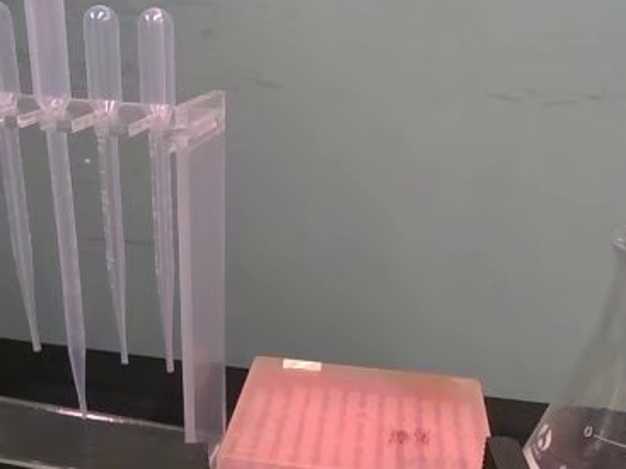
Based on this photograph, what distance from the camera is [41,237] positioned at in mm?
755

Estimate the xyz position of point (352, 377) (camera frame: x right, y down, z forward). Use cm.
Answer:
(1.8, 6.8, 31.7)

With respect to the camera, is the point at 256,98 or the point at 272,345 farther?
the point at 272,345

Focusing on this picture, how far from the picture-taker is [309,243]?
2.430 ft

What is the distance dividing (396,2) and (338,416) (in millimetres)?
456

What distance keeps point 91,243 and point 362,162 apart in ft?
1.045

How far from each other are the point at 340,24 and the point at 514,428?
1.355ft

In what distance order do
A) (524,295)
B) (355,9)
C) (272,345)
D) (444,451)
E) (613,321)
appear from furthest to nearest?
(272,345)
(524,295)
(355,9)
(444,451)
(613,321)

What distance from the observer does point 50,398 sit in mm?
381

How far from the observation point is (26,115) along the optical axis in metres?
0.268

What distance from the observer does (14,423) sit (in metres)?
0.355

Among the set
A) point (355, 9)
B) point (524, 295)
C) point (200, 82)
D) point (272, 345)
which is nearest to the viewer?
point (355, 9)

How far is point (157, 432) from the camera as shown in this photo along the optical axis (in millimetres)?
356

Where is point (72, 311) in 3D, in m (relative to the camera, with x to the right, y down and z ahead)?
(-0.117, 0.037, 0.323)

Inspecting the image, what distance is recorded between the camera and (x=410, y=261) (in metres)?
0.736

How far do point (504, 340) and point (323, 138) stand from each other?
30.7 centimetres

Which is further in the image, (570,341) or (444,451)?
(570,341)

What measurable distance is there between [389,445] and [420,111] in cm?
45.2

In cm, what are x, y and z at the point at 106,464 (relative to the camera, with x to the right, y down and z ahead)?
(-10.4, 11.7, 33.3)

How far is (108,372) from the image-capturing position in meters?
0.413

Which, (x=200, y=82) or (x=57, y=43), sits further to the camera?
(x=200, y=82)

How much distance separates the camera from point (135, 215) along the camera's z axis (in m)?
0.738

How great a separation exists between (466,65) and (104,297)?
0.473 m
